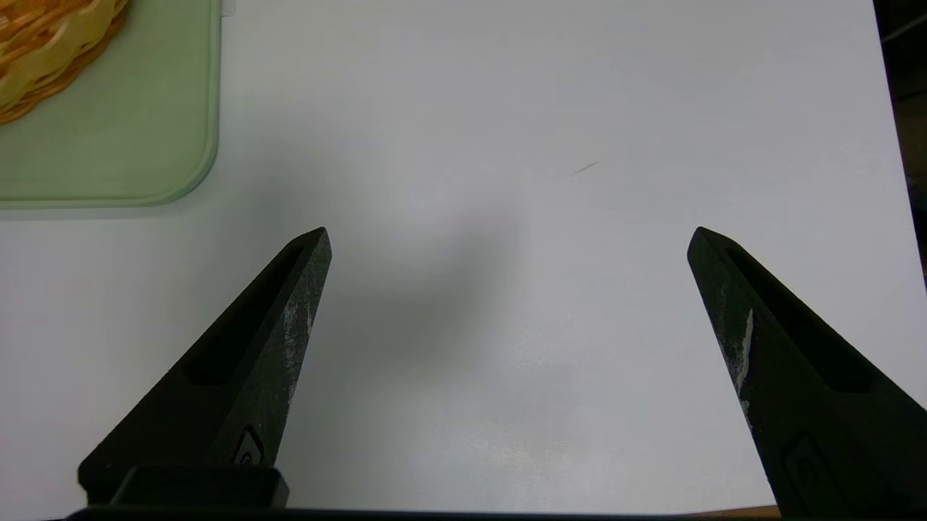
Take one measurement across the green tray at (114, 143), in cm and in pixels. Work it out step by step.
Physical size ≈ 8.6 cm
Edges: (40, 103), (217, 103)
Size in the image = 217 − 40 = 177 px
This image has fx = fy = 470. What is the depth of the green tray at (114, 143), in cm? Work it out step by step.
Distance from the camera = focal length × physical size ÷ size in the image = 470 × 8.6 ÷ 177 = 22.8 cm
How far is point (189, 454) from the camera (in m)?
0.06
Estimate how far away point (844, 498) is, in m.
0.07
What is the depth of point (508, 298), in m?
0.25
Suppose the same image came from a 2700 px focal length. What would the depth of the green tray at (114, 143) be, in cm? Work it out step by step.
Distance from the camera = focal length × physical size ÷ size in the image = 2700 × 8.6 ÷ 177 = 131.2 cm
